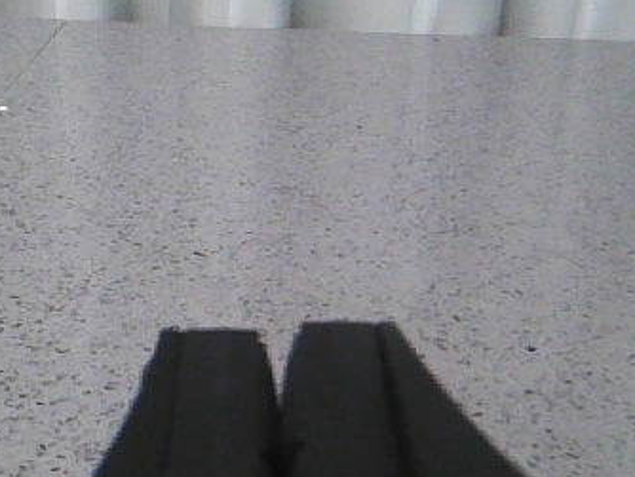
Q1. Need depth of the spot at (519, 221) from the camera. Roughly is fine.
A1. Approx. 16 inches.

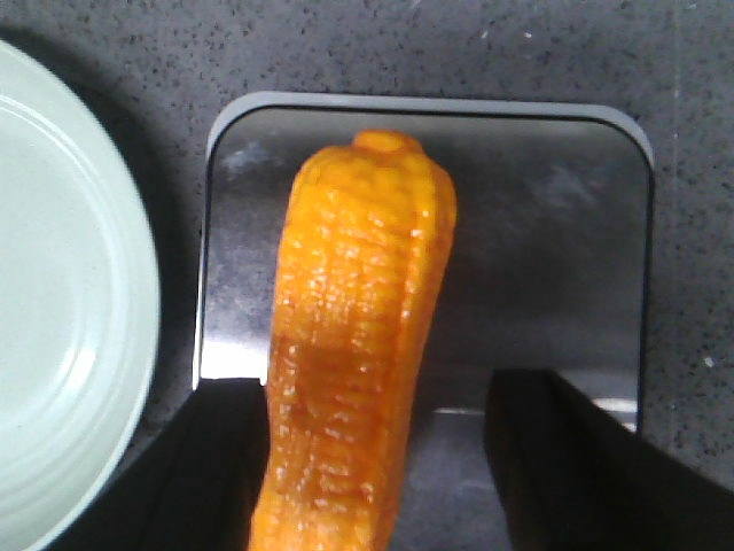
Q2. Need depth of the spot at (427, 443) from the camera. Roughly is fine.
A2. Approx. 7 inches.

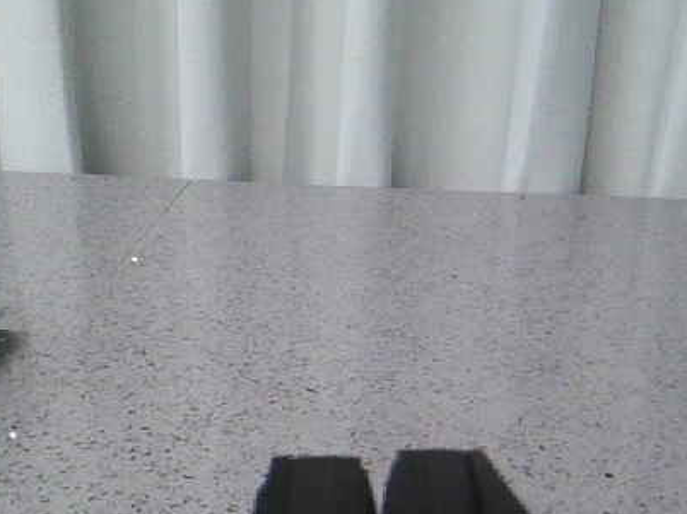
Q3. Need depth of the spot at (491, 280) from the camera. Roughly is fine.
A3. Approx. 20 inches.

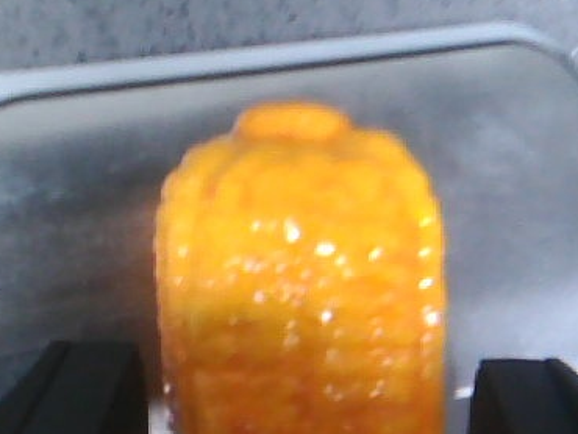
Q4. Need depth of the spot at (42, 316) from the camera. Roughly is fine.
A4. Approx. 5 inches.

